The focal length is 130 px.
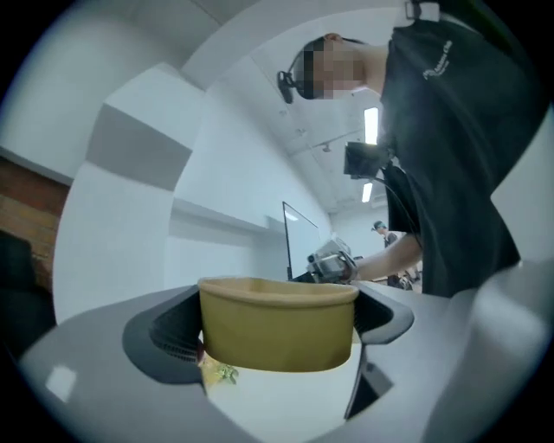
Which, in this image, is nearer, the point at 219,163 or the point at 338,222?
the point at 219,163

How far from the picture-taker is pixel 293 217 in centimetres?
116.2

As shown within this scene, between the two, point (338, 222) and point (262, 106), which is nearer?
point (262, 106)

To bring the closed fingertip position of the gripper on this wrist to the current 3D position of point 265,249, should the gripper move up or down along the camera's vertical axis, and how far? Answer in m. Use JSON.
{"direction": "down", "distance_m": 0.226}

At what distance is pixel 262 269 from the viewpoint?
114.6 cm

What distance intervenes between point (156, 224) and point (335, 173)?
339.3 cm

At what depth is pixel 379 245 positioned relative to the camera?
3202 millimetres

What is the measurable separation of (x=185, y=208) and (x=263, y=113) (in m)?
1.572

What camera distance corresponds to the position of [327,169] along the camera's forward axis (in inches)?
111.04

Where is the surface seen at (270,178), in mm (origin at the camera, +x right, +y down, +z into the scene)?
(-60, -431, 1310)

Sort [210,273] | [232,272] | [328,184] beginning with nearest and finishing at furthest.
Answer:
[210,273] → [232,272] → [328,184]

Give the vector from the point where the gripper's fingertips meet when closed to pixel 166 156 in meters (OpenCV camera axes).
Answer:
(-0.452, -0.314, 0.295)

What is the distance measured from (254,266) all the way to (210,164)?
2.762 feet

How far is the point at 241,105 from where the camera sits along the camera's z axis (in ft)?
3.408

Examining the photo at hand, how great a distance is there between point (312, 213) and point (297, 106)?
5.759ft

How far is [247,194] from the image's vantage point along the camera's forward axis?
3.274 feet

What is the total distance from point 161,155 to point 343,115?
249.6 centimetres

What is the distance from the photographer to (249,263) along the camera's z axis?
1.027 meters

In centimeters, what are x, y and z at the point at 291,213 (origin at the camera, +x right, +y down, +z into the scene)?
(13.3, -6.2, 114.9)

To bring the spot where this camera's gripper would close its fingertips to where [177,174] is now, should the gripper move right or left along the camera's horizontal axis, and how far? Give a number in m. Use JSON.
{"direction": "left", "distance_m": 0.448}

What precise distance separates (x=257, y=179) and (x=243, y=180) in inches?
7.34

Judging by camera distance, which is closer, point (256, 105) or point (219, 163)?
point (219, 163)

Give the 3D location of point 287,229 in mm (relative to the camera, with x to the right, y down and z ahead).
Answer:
(91, 76, 1032)

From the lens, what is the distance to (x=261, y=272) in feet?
3.702

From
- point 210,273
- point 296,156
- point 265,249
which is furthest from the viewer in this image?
point 296,156

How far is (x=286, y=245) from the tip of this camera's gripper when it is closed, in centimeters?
143.6

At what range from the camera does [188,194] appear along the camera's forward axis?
632 mm
